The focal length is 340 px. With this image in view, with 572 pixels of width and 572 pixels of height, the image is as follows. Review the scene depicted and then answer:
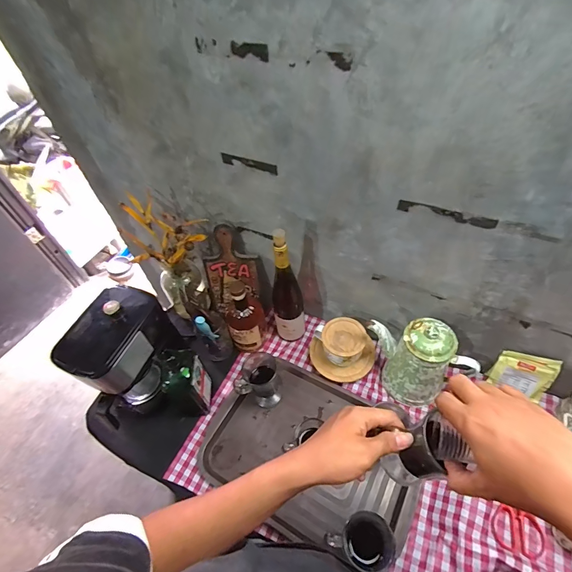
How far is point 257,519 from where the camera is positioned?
0.356m

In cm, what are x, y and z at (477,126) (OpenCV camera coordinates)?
(24.0, -19.9, 42.2)

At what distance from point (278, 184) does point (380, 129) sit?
0.696ft

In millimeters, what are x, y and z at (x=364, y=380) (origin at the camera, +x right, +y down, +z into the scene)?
(184, 220, 786)

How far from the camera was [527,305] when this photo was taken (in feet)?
1.903

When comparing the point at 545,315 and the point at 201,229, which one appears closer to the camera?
the point at 545,315

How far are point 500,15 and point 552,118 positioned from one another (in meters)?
0.127

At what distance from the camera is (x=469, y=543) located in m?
0.565

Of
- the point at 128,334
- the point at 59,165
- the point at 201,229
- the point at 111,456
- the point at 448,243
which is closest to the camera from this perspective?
the point at 448,243

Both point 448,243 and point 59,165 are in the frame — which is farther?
point 59,165

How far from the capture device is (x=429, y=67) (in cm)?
39.7

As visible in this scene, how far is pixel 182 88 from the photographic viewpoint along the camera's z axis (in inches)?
22.37

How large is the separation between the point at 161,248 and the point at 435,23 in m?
0.654

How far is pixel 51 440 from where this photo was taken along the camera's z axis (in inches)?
51.80

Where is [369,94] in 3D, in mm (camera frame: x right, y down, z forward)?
(111, -255, 448)

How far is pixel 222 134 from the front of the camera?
601 mm

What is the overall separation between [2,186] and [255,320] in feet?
6.469

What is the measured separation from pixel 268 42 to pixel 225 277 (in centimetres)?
51.5

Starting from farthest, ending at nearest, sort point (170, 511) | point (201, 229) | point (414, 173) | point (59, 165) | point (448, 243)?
point (59, 165)
point (201, 229)
point (448, 243)
point (414, 173)
point (170, 511)

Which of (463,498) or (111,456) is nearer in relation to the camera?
(463,498)

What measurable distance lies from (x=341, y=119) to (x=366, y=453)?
0.440 m

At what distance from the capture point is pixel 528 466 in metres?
0.258

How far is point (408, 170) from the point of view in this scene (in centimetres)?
50.3
